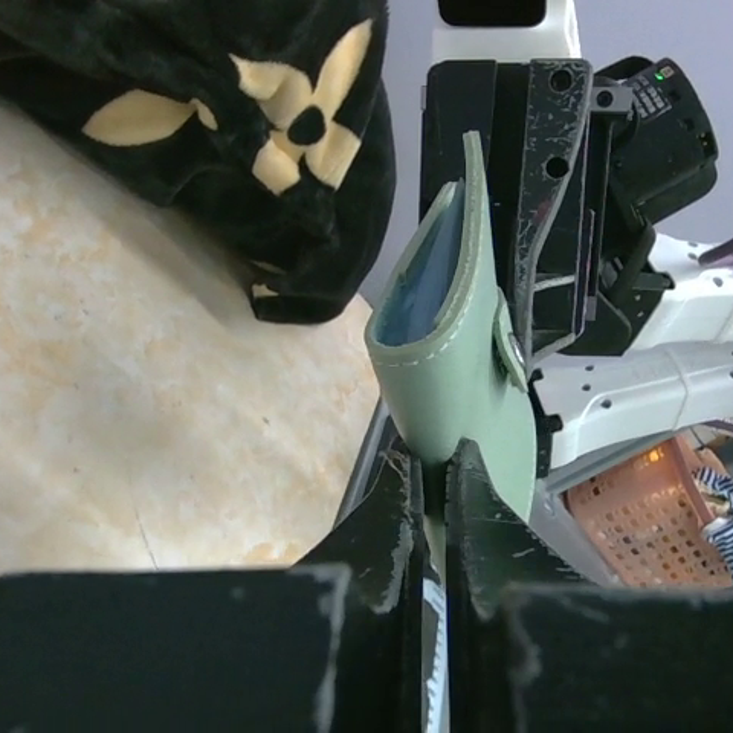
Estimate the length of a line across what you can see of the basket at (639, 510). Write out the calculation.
Actual size ≈ 16.0 cm
Edges: (601, 554), (707, 509)
Size in the image = √((707 - 601)² + (554 - 509)²) = 115 px
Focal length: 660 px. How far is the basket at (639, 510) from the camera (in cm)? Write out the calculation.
Depth = focal length · actual size / size in the image = 660 · 16.0 / 115 = 91.8 cm
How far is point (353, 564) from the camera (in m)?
0.079
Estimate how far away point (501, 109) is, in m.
0.240
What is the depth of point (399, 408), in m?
0.121
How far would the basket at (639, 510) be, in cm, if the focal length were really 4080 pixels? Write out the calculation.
Depth = focal length · actual size / size in the image = 4080 · 16.0 / 115 = 567.7 cm
